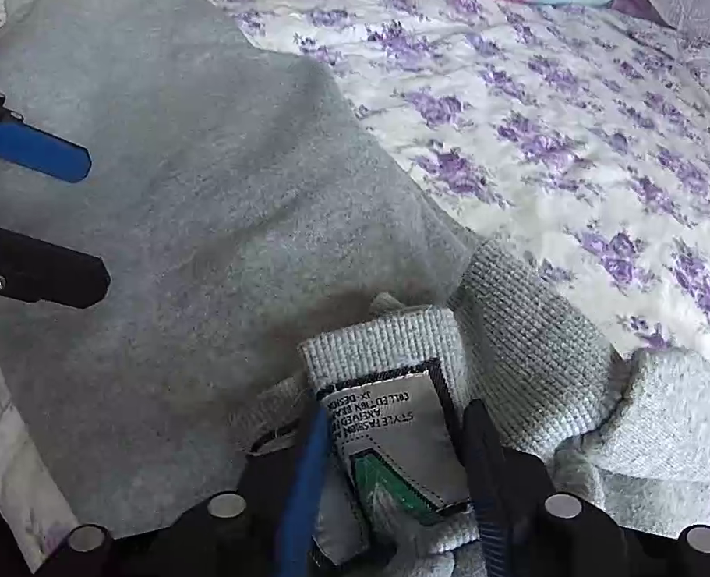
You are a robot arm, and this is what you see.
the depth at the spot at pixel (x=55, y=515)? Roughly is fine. The depth is 122 mm.
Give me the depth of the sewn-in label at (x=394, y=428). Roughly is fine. Looks like 119 mm.
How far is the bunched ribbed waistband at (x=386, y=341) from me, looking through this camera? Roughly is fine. Roughly 132 mm.
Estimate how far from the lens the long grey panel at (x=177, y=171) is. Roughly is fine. Estimated at 205 mm.
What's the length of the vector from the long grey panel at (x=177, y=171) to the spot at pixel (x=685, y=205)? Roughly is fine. roughly 355 mm
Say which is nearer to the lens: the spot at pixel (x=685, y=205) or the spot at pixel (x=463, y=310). The spot at pixel (x=463, y=310) is in front.
